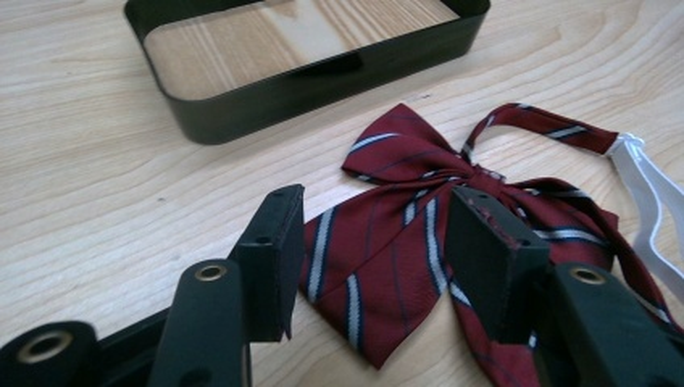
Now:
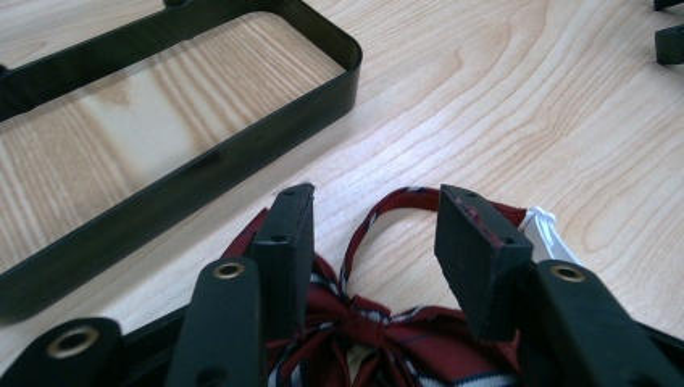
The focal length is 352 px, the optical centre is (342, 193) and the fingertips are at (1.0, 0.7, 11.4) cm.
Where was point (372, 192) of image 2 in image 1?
[484, 111]
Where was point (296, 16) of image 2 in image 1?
out of view
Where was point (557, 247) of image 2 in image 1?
[644, 163]
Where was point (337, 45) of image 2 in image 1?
[464, 0]
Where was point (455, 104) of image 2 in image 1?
[554, 63]
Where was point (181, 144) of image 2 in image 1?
[337, 49]
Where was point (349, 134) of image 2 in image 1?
[464, 70]
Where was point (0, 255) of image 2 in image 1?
[209, 94]
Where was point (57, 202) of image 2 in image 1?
[247, 70]
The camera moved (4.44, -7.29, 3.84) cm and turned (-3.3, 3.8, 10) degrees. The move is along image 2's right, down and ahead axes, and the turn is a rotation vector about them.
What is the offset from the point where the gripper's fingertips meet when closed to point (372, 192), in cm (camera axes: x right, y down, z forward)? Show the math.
In image 1: (484, 111)
Lens distortion: small
Corrected for the turn = (484, 111) rotated by (3.3, -3.8, -10) degrees = (442, 70)
Disparity in y = 70 - 192 = -122 px
Pixels from centre = 70 - 193 = -123 px
Depth = (focal length × move down - pixels from centre × move ahead) / disparity = (352 × (-7.29) - (-123) × 3.84) / (-122) = (-2566.08 - (-472.32)) / (-122) = -2093.76 / (-122) = 17.2 cm
Right of the camera = (x - centre x) × depth / focal length = (372 - 342) × 17.2 / 352 = 1.5 cm
Down from the camera = (y - centre y) × depth / focal length = (192 - 193) × 17.2 / 352 = 0.0 cm
From the fingertips = (right, down, depth) - fingertips = (1.5, 0.0, 17.2) - (1.0, 0.7, 11.4) = (0.5, -0.7, 5.8) cm
Would the fingertips close on that exact spot? no
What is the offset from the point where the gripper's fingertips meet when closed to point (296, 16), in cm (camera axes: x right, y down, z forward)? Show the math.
In image 1: out of view, so can't triangulate
Depth by eye ≈ 20.6 cm
Right of the camera = (x - centre x) × depth / focal length = (296 - 342) × 20.6 / 352 = -2.7 cm
Down from the camera = (y - centre y) × depth / focal length = (16 - 193) × 20.6 / 352 = -10.4 cm
From the fingertips = (right, down, depth) - fingertips = (-2.7, -10.4, 20.6) - (1.0, 0.7, 11.4) = (-3.7, -11.1, 9.2) cm
Would the fingertips close on that exact spot? no
